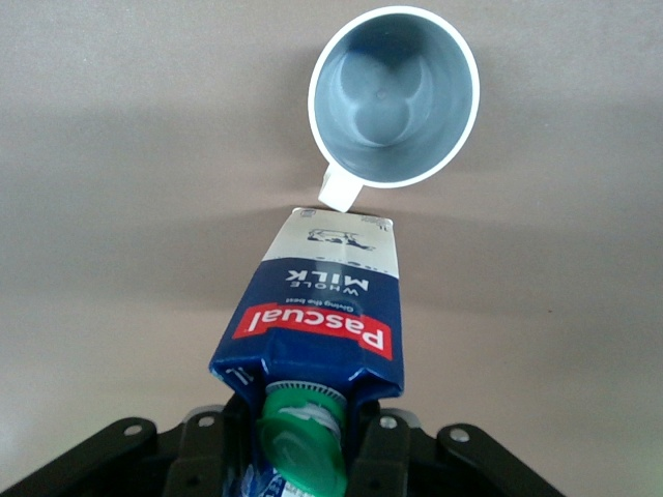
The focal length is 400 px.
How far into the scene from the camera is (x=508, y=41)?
26.1 centimetres

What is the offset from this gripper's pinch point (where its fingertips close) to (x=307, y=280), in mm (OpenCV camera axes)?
(-1, -51, 0)

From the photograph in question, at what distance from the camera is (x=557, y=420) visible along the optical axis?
388 mm

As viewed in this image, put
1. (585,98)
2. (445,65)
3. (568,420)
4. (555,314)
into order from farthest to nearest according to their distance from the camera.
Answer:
1. (568,420)
2. (555,314)
3. (585,98)
4. (445,65)

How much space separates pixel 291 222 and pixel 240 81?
12.6cm

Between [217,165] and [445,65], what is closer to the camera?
[445,65]

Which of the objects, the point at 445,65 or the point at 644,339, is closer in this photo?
the point at 445,65

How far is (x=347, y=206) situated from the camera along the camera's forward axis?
231 mm

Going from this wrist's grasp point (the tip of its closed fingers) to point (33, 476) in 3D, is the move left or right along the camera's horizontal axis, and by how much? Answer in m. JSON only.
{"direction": "left", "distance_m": 0.059}

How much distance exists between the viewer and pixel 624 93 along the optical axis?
27.0cm

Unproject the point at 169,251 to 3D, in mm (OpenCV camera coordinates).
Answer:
(-139, -2, 337)

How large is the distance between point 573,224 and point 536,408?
7.42 inches

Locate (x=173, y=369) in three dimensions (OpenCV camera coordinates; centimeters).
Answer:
(-15.7, 11.3, 38.9)

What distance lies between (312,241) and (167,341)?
0.808 ft

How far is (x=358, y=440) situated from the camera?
0.121 m

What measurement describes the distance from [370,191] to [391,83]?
7.7 cm

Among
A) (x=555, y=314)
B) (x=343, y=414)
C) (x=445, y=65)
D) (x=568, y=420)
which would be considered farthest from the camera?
(x=568, y=420)

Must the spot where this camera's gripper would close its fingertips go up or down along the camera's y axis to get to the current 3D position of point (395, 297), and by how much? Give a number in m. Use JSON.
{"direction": "up", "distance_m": 0.044}

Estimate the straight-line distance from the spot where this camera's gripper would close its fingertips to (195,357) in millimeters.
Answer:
252

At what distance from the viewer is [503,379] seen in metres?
0.371

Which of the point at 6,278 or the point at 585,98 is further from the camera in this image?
the point at 6,278

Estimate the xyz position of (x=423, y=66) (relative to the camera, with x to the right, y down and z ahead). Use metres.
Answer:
(0.058, -0.123, 0.264)

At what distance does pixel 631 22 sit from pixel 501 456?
11.39 inches

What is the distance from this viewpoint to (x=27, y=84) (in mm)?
288

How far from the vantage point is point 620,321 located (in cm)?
34.0

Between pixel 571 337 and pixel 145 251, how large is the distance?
0.375 meters

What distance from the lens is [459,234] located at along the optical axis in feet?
1.038
